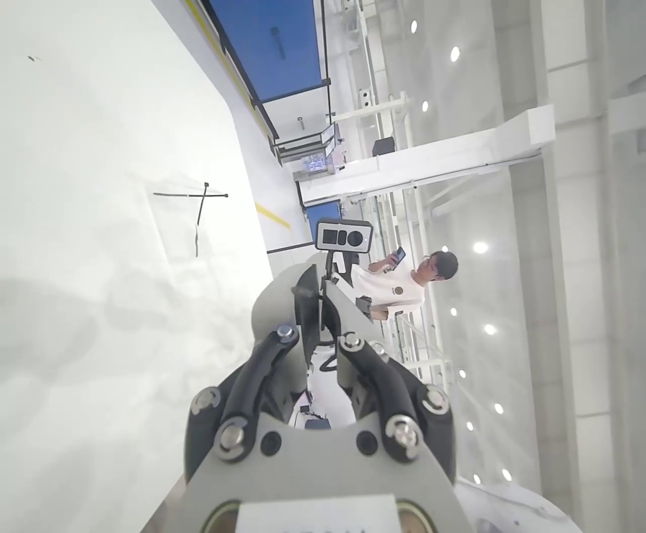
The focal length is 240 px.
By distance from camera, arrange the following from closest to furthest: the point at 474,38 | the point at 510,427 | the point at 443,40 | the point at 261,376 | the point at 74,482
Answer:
the point at 261,376 → the point at 74,482 → the point at 474,38 → the point at 443,40 → the point at 510,427

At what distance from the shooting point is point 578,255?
217.0cm

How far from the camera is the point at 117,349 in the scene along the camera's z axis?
18.8 cm

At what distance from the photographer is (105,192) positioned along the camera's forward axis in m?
0.203

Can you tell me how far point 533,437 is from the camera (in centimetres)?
302.4

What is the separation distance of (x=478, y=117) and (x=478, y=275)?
2129 millimetres

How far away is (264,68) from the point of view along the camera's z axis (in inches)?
88.65

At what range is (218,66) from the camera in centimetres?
191.7

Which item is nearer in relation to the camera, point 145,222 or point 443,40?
point 145,222

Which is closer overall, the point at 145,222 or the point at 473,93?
the point at 145,222

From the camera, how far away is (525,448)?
3170 mm

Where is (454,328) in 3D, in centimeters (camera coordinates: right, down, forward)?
(251.9, 87.0, 423.4)

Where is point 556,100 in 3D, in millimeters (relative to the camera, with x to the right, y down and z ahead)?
(2208, -1690, 1997)

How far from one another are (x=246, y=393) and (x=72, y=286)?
0.187m

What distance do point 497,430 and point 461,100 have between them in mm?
4989

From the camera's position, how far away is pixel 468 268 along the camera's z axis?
12.004 feet

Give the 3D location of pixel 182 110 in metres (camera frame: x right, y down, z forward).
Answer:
(-0.210, -0.263, 0.348)

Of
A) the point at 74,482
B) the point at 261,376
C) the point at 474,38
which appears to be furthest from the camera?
the point at 474,38

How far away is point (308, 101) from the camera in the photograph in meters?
2.916

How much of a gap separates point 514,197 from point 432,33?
263.4 centimetres

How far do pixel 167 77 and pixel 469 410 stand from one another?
5621 millimetres

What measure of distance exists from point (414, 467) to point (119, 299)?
24.6cm
